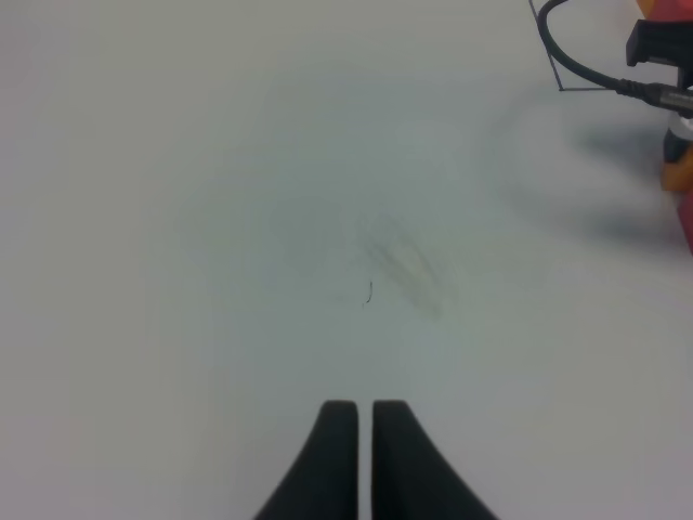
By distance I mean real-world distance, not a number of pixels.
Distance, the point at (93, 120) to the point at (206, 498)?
27.1 cm

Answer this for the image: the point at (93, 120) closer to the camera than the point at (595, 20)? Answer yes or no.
yes

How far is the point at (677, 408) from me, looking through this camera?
34.3 cm

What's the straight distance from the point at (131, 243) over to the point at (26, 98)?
15.5 cm

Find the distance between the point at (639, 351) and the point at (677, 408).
3.5 cm

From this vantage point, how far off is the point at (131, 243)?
39.6 cm

